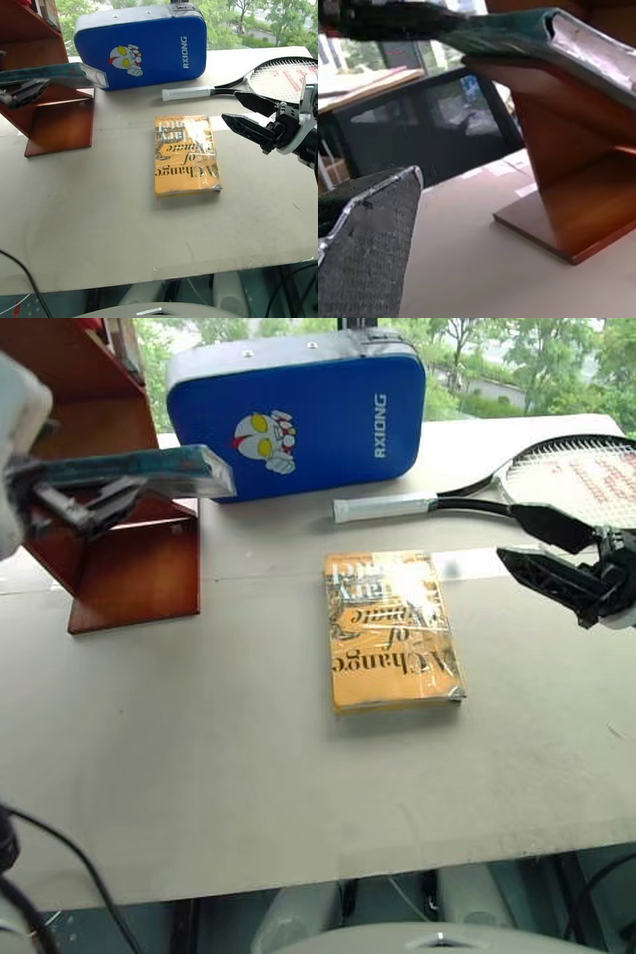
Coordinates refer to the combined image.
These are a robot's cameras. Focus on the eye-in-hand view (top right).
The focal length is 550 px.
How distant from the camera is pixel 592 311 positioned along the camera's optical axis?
364mm

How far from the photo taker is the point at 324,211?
0.079 metres

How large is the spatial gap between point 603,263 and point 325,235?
1.193ft

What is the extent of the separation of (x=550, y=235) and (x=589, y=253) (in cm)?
5.0

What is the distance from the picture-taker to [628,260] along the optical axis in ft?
1.312

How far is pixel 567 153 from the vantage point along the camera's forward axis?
573 mm

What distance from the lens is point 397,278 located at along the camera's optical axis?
0.303ft

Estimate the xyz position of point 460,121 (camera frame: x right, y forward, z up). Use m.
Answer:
(-0.028, 1.043, 0.072)

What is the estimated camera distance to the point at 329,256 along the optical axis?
0.236 feet

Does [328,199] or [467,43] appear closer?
[328,199]

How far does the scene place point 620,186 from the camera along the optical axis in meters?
0.501

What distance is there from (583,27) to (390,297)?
257 millimetres

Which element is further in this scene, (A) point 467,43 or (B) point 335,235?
(A) point 467,43

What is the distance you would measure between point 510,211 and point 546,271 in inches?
4.75

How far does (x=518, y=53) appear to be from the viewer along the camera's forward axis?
1.227 ft

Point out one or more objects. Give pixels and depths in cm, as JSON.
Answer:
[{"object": "bookshelf", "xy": [592, 170], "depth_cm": 56.0}]

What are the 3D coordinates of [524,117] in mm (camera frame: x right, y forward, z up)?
(49, 551, 42)
